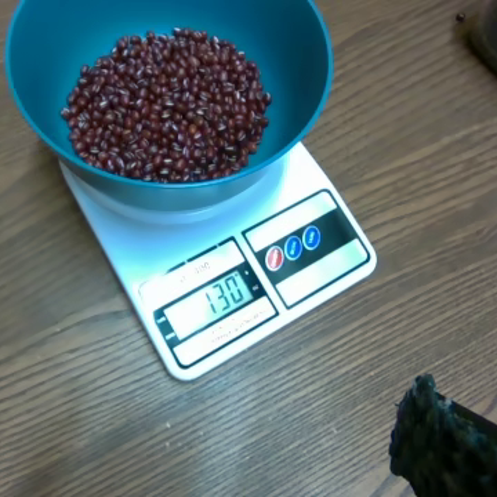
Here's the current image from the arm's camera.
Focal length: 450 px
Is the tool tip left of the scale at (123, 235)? No
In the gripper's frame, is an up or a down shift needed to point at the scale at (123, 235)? Down
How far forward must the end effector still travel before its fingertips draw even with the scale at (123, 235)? 0.179 meters
